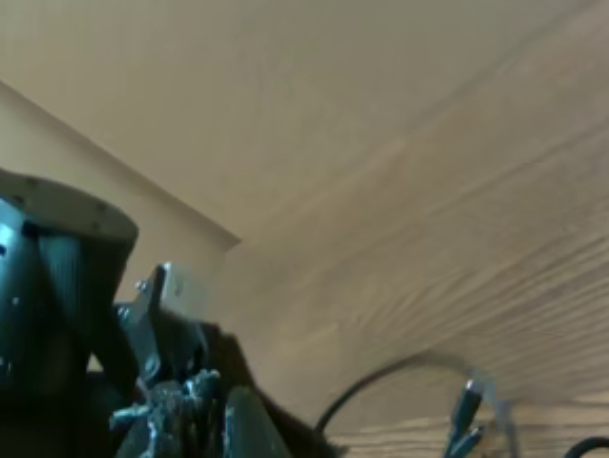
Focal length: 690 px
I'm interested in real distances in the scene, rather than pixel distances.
Operator: What distance separates the spot at (241, 283) from the spot at (5, 275)? Use a full sentence.
Robot: The actual distance between the spot at (241, 283) and the spot at (5, 275) is close to 32.7in.
Operator: quick q: the spot at (5, 275) under 4in from the cam? Return a boolean.
Robot: false
Operator: If I'm looking through this camera, how far away is the spot at (241, 283)? Use a full sentence.
Robot: Looking through the camera, the spot at (241, 283) is about 40.8in away.
Operator: Figure out whether the spot at (384, 207) or the spot at (211, 167) is nearer the camera. Use a full sentence.
Robot: Looking at the spot at (211, 167) and the spot at (384, 207), the camera sits closer to the spot at (384, 207).
Operator: I'm trying to figure out how much farther back the spot at (119, 155) is than the spot at (572, 74). Any idea? Use a full sentence.
Robot: Taking the spot at (572, 74) as the reference, the spot at (119, 155) is farther away by 19.5in.
Operator: What is the distance between the spot at (384, 207) and the spot at (430, 93), measured point to point? Use a full sentence.
Robot: The straight-line distance between the spot at (384, 207) and the spot at (430, 93) is 5.4in.
Operator: Distance of the spot at (430, 93) from the lens? Use a full sentence.
Robot: The distance from the camera to the spot at (430, 93) is 30.1in.
